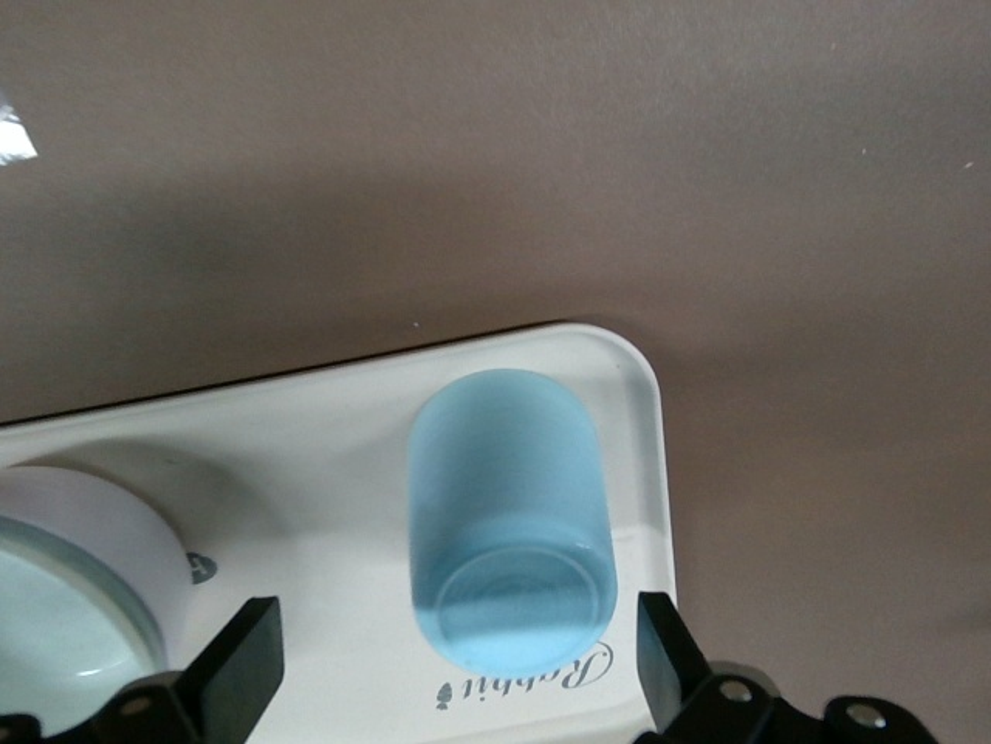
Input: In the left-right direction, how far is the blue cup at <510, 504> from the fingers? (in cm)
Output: 1.3 centimeters to the right
